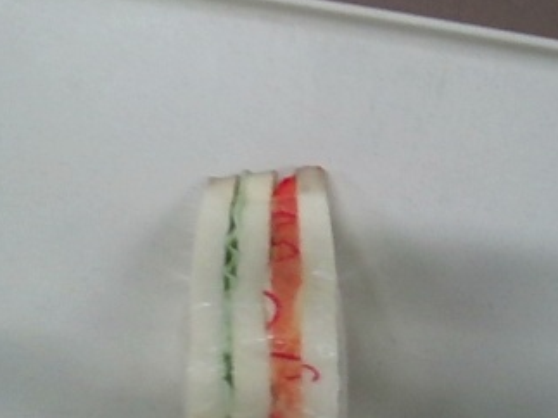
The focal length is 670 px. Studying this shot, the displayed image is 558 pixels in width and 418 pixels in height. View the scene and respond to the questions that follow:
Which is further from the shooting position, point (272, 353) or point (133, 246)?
point (133, 246)

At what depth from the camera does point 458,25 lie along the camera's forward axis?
0.257m

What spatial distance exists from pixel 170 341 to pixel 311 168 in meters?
0.094

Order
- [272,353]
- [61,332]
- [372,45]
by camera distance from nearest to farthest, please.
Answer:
[272,353]
[372,45]
[61,332]

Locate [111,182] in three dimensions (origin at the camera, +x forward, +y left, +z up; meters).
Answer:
(0.274, 0.066, 0.010)

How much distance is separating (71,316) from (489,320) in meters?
0.175

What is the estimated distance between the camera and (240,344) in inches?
8.34

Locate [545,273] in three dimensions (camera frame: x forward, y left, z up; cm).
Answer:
(26.9, -11.0, -2.7)

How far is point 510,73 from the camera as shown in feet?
0.853

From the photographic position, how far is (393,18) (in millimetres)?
258

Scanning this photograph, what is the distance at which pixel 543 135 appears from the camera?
26.2 centimetres

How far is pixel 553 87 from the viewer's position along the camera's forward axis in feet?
0.852

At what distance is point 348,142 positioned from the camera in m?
0.267

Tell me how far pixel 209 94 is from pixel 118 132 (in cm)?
3.9

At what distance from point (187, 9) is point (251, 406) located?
0.497 feet

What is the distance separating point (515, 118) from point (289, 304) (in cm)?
11.9

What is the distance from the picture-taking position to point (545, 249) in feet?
0.880

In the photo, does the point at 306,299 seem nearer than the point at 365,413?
Yes

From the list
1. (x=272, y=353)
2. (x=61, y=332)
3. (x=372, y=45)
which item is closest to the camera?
(x=272, y=353)

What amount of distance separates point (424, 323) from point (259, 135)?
103 millimetres

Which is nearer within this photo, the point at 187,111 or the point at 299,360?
the point at 299,360

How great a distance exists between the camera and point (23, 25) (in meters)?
0.268

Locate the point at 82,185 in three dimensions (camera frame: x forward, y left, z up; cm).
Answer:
(27.5, 7.8, 0.9)
